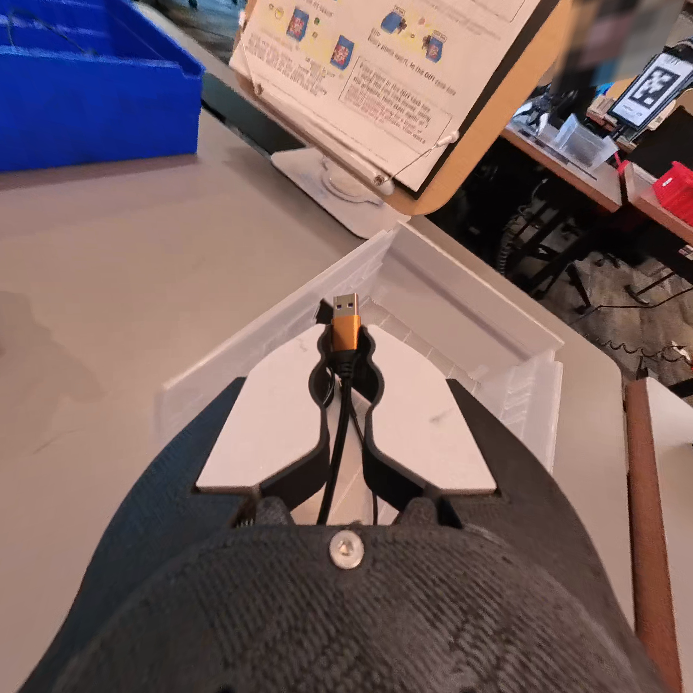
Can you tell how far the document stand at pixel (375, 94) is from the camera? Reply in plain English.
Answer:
Around 33.1 cm.
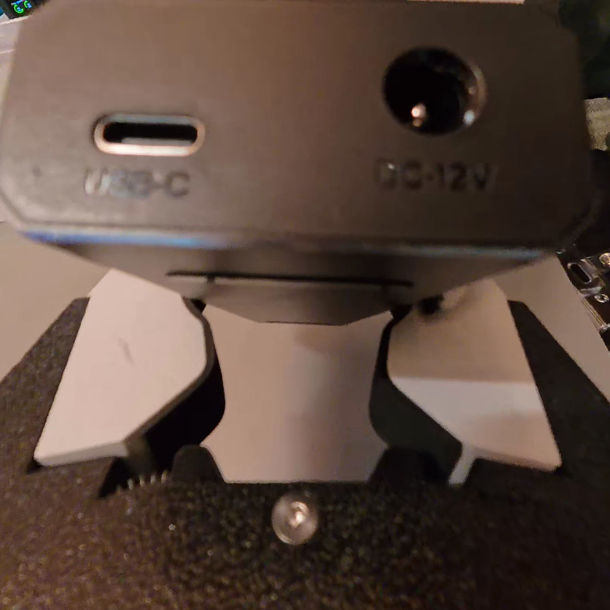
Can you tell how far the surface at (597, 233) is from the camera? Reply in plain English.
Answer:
Around 26.3 cm.
